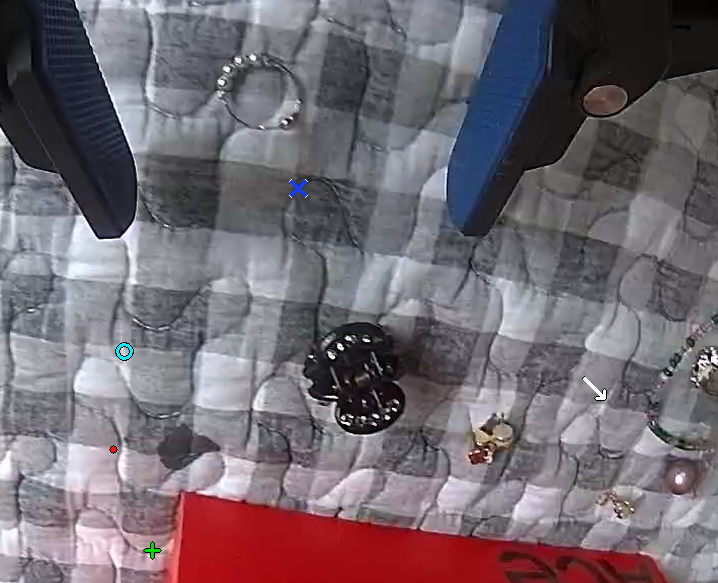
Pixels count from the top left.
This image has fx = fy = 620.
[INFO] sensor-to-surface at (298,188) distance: 0.140m
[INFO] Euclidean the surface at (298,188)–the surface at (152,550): 0.118m
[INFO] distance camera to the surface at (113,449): 0.155m
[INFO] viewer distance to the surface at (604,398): 0.177m
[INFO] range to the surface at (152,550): 0.171m
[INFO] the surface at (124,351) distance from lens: 0.145m
